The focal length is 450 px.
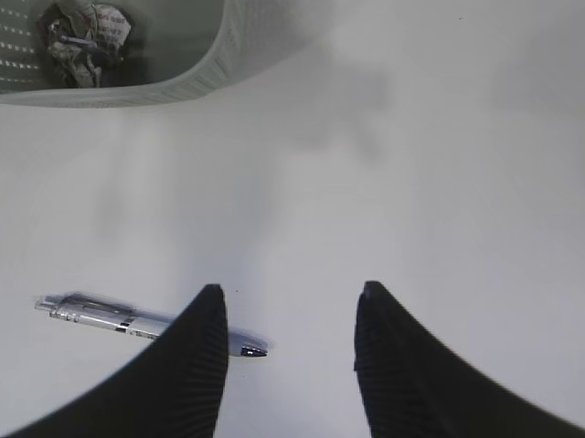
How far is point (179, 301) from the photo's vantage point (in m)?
0.291

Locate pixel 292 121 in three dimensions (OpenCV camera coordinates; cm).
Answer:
(-0.1, -5.0, 28.3)

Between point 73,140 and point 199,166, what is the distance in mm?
83

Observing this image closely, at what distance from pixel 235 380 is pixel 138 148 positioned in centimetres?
16.2

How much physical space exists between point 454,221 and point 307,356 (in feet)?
0.415

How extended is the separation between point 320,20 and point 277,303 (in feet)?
0.592

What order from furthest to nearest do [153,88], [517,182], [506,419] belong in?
[517,182], [153,88], [506,419]

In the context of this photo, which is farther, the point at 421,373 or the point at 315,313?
the point at 315,313

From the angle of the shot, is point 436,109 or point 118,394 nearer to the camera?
point 118,394

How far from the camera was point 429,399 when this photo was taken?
6.9cm

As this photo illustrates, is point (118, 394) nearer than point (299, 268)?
Yes

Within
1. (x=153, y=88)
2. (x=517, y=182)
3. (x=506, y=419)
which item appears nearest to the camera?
(x=506, y=419)

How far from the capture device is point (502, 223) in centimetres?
28.0

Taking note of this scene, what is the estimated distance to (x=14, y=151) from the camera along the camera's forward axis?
29.1 centimetres

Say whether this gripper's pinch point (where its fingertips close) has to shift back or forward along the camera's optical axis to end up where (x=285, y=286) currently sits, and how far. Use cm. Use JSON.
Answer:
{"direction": "forward", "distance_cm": 16.6}

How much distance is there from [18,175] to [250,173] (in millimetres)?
150

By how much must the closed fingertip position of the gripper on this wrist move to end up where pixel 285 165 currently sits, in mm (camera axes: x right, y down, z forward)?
(-4, -48, 163)

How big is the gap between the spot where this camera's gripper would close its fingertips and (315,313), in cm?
17.3

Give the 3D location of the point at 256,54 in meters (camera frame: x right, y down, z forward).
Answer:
(-0.024, -0.092, 0.282)

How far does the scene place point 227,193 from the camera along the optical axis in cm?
28.6

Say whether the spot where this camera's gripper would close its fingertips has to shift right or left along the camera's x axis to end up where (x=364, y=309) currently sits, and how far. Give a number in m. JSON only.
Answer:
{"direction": "right", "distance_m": 0.018}

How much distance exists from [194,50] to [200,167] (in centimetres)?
7.3

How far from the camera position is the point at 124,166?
0.288 m

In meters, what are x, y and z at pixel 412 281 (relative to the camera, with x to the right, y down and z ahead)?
(0.075, 0.051, 0.283)

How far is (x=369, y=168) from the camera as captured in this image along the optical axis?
0.924 feet

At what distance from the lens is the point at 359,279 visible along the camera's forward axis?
0.934ft

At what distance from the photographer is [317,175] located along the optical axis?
11.15 inches
